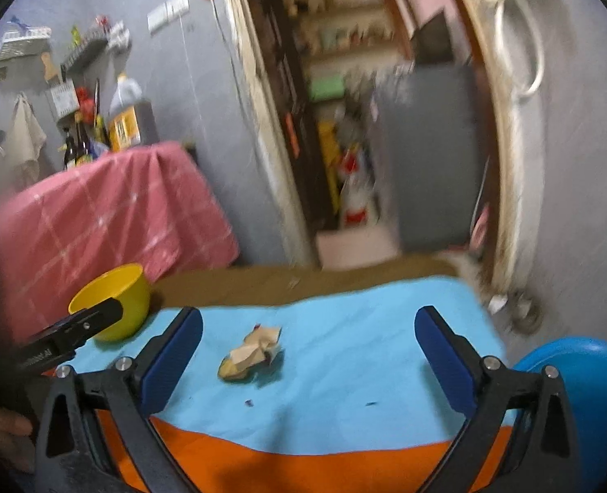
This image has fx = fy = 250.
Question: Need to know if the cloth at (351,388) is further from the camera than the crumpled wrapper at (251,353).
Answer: No

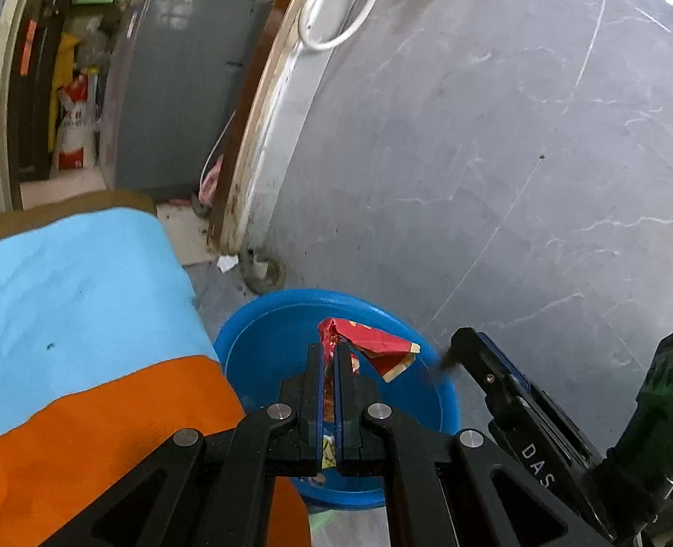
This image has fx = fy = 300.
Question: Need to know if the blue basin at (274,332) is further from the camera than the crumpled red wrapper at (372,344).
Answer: Yes

